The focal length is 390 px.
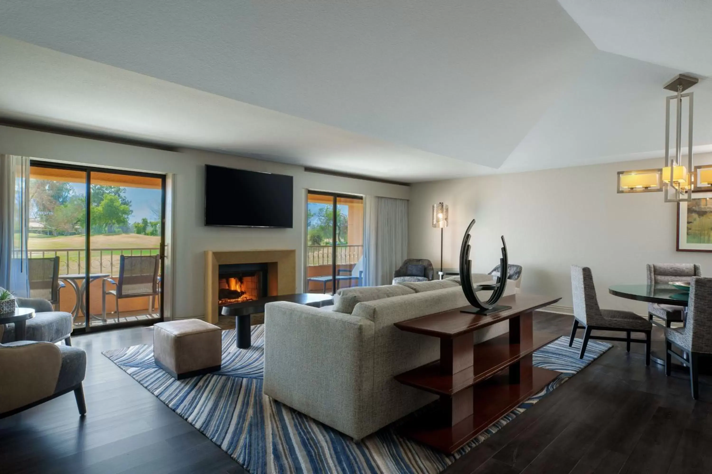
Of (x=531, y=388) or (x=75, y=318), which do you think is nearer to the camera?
(x=531, y=388)

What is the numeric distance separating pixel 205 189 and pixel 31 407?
3.50 m

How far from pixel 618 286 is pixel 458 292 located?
88.9 inches

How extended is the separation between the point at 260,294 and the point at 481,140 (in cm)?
405

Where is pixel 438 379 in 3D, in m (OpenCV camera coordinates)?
(0.48, 0.84, 2.30)

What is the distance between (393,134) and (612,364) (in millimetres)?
3120

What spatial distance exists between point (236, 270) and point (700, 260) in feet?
21.2

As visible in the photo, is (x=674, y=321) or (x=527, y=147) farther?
(x=527, y=147)

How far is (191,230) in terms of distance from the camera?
5410mm

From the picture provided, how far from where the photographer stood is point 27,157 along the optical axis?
13.7 feet

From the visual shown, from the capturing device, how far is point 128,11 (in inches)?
83.5

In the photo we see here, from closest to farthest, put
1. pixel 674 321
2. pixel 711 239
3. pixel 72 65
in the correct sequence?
pixel 72 65, pixel 674 321, pixel 711 239

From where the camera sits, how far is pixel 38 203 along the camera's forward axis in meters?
4.43

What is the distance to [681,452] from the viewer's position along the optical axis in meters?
2.24

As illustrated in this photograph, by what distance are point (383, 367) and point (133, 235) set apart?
4.20 m

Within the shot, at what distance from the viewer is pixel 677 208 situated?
213 inches

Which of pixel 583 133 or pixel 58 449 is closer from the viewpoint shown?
pixel 58 449

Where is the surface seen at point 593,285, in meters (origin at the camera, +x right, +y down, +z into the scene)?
(2.28, 0.47, 3.78)

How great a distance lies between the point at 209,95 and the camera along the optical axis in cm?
327

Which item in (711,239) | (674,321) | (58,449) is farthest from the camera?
(711,239)

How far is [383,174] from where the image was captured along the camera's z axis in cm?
750

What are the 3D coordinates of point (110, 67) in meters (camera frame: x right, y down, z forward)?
(-1.71, -1.18, 2.74)

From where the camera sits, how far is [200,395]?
2951 millimetres
